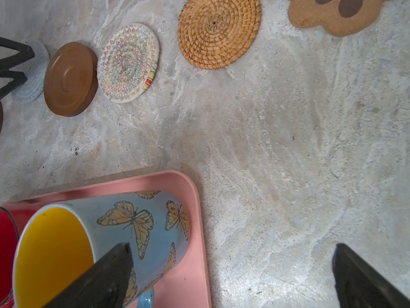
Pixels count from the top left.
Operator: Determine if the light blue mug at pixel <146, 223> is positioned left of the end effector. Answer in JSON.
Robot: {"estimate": true}
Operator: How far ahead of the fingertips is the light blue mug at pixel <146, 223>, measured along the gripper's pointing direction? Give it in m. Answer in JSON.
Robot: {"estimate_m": 0.063}
